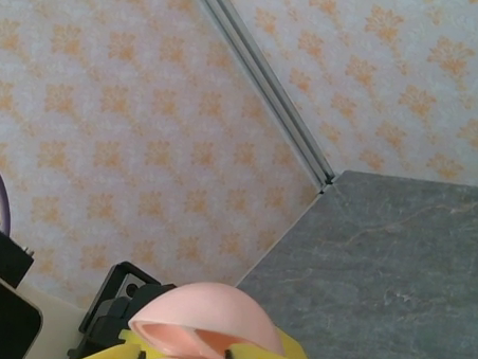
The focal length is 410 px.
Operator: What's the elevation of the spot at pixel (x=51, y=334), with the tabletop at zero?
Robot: 414mm
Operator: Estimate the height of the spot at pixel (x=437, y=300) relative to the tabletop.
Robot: 0mm
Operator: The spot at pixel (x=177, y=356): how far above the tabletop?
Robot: 410mm
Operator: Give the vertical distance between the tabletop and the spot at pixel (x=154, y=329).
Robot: 417mm
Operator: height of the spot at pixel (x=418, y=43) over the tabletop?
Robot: 246mm
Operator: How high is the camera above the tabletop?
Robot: 481mm
